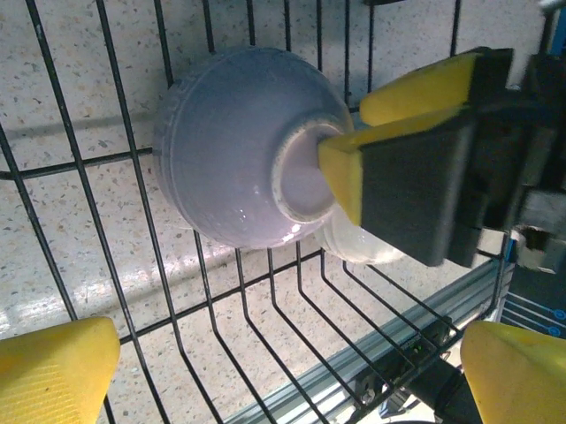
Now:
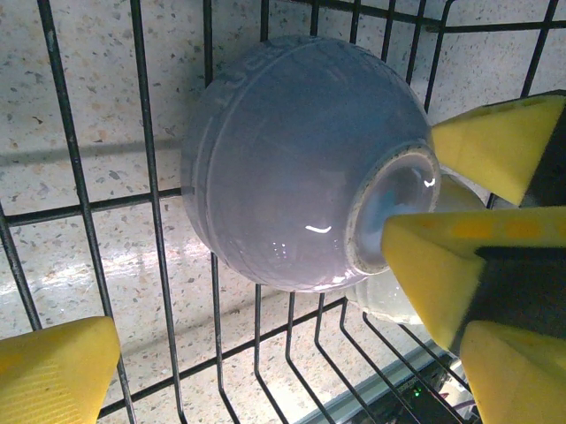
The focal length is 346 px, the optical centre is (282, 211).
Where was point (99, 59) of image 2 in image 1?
[80, 49]
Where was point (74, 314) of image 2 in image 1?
[83, 264]
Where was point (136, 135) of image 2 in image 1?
[117, 110]
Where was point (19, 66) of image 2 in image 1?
[18, 59]
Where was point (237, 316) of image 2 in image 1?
[225, 270]
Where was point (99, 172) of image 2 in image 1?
[90, 142]
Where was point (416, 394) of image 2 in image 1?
[416, 351]
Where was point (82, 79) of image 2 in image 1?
[68, 66]
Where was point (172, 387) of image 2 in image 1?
[172, 331]
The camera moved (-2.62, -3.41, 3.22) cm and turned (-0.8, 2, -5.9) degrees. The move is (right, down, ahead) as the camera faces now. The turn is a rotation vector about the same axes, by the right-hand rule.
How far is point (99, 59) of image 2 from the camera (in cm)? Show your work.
Match in image 1: (80, 49)
Lens distortion: small
With the camera's turn undone = (80, 49) rotated by (0.8, -2, 5.9) degrees = (81, 18)
Shift in y = 18 - 59 = -41 px
Pixels from centre = 18 - 211 = -193 px
Depth = (focal length * move down - pixels from centre * move ahead) / shift = (346 * (-3.41) - (-193) * 3.22) / (-41) = (-1179.86 - (-621.46)) / (-41) = -558.4 / (-41) = 13.6 cm
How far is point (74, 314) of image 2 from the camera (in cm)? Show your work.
Match in image 1: (83, 264)
Lens distortion: small
With the camera's turn undone = (83, 264) rotated by (0.8, -2, 5.9) degrees = (63, 238)
Shift in y = 238 - 314 = -76 px
Pixels from centre = 238 - 211 = 27 px
Depth = (focal length * move down - pixels from centre * move ahead) / shift = (346 * (-3.41) - 27 * 3.22) / (-76) = (-1179.86 - 86.94) / (-76) = -1266.8 / (-76) = 16.7 cm
